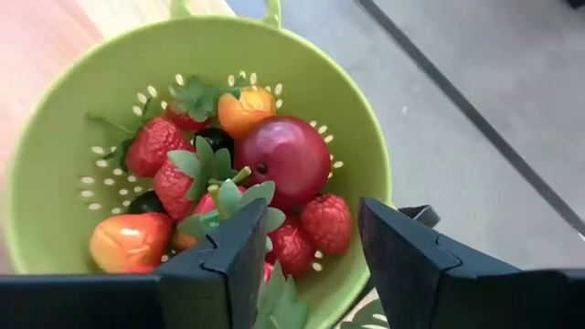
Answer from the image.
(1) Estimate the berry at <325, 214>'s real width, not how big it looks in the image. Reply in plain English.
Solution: The berry at <325, 214> measures 2.2 cm across.
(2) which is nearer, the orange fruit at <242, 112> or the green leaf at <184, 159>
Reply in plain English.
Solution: When the orange fruit at <242, 112> and the green leaf at <184, 159> are compared by distance to the camera, the closer is the green leaf.
